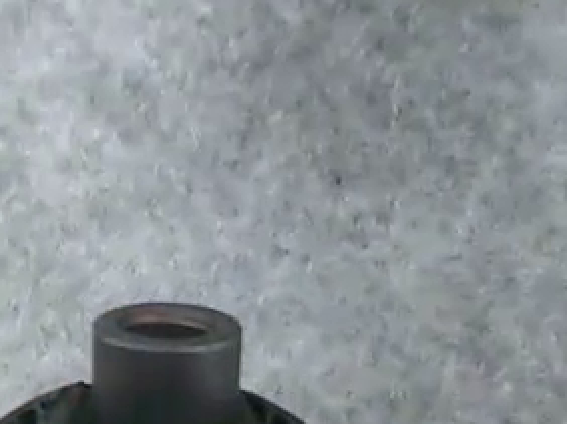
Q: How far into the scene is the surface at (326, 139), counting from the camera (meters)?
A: 0.205 m.
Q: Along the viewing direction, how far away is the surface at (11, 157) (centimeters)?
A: 20.7 cm.
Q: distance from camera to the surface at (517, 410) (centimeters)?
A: 20.4 cm.
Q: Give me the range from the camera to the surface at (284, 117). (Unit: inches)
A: 8.1 in.
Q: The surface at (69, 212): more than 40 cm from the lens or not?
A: No.
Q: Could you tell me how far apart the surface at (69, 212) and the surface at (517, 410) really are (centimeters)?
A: 10.9 cm.
